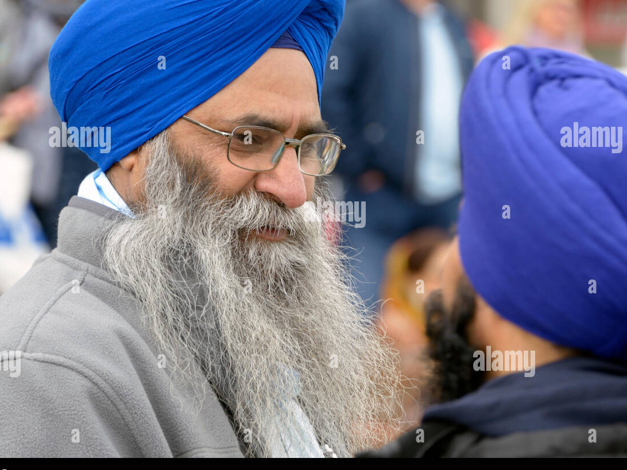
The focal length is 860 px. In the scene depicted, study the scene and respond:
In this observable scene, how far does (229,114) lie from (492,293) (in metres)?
0.86

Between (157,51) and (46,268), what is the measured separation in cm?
59

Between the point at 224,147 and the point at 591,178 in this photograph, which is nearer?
the point at 591,178

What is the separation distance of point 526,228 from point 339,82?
11.6 ft

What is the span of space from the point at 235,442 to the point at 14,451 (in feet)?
1.64

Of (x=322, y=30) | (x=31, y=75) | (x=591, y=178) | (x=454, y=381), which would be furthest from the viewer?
(x=31, y=75)

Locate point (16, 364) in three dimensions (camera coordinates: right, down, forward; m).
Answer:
(-0.58, 0.25, 1.69)

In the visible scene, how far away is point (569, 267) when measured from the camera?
5.19ft

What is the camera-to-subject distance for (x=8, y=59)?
4672mm

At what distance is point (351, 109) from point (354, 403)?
308 centimetres

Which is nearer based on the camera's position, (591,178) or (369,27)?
(591,178)

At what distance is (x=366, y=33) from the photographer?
17.1ft

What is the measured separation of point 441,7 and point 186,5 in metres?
3.70

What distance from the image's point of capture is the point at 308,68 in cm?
230

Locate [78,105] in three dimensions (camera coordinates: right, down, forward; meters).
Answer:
(-0.60, -0.33, 2.20)

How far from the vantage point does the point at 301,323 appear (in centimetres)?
232

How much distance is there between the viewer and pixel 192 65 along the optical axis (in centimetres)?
213

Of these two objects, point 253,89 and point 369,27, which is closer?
point 253,89

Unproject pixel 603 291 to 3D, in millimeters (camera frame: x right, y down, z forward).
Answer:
(530, 103, 1557)

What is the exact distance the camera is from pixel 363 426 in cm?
243

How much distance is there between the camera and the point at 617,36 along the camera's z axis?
967 cm

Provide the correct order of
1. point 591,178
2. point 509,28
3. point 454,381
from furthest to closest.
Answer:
1. point 509,28
2. point 454,381
3. point 591,178

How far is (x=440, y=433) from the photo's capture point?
1599 millimetres
